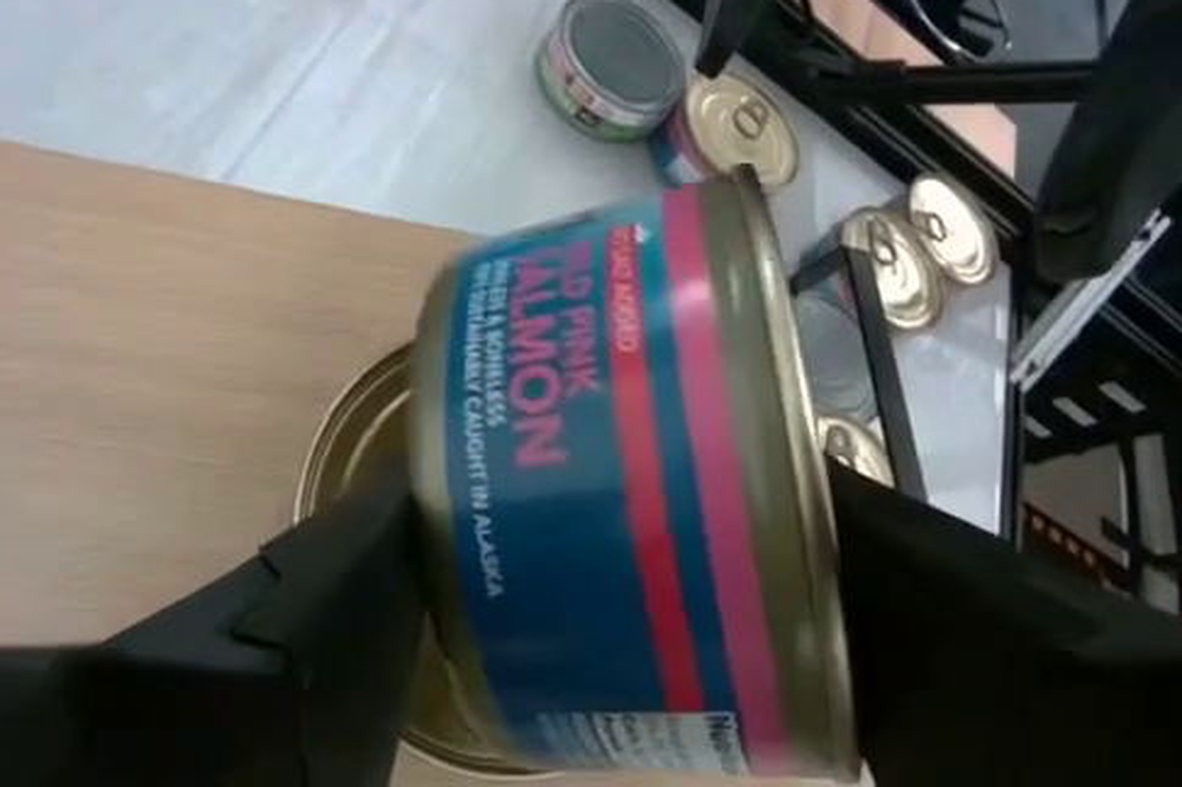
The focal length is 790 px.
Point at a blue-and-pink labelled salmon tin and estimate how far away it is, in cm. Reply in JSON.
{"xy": [625, 400], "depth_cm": 8.3}
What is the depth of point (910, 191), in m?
0.545
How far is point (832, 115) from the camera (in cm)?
59.0
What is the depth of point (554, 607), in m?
0.085
